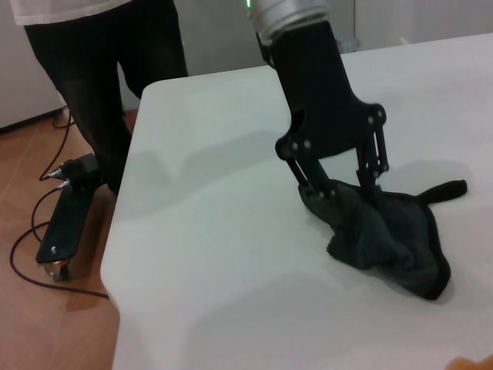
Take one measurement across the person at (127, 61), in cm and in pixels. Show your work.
True size: about 37.9 cm
Edge pixels: (63, 97), (180, 32)
Size in pixels = sqrt((180 - 63)^2 + (97 - 32)^2) = 134 px
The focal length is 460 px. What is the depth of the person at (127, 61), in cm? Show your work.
Depth = focal length * true size / size in pixels = 460 * 37.9 / 134 = 130.1 cm
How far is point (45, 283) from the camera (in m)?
1.411
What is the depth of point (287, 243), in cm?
39.6
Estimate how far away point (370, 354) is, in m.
0.305
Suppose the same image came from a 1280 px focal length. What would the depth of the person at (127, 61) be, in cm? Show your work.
Depth = focal length * true size / size in pixels = 1280 * 37.9 / 134 = 362.0 cm
